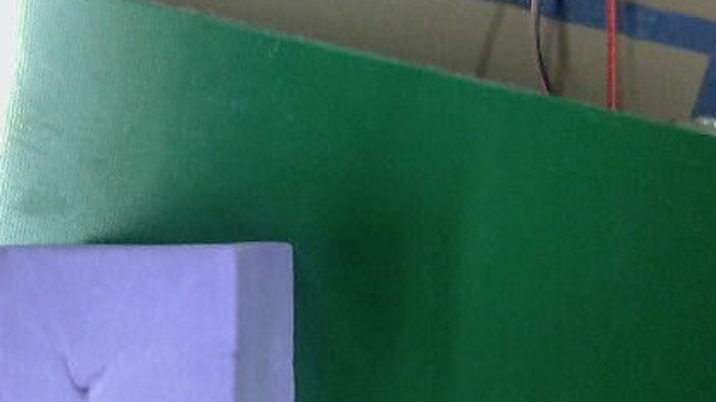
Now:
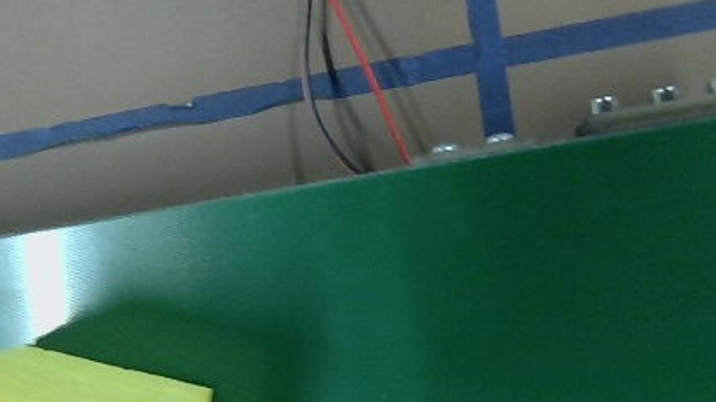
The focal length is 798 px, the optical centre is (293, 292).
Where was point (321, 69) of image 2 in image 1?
out of view
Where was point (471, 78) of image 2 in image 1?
[702, 59]
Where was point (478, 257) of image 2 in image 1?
[712, 252]
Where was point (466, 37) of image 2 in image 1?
out of view
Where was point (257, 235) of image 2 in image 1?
[483, 131]
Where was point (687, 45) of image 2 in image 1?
out of view
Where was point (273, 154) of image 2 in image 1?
[460, 50]
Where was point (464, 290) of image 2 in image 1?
[681, 280]
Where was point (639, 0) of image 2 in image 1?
out of view
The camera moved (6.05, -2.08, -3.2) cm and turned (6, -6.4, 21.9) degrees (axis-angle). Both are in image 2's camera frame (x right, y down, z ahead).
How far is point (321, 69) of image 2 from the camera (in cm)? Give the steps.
Same point in image 1: out of view, so can't triangulate
Depth ≈ 28.2 cm
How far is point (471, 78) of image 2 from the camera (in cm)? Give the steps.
Same point in image 1: (702, 59)
Lens distortion: small
Corrected for the turn = (702, 59) rotated by (-6, 6.4, -21.9) degrees = (696, -19)
Parallax in x = 696 - 471 = 225 px
Pixels from centre = 696 - 293 = 403 px
Depth = (focal length × move right - pixels from centre × move ahead) / parallax = (798 × 6.05 - 403 × (-3.2)) / 225 = (4827.9 - (-1289.6)) / 225 = 6117.5 / 225 = 27.2 cm
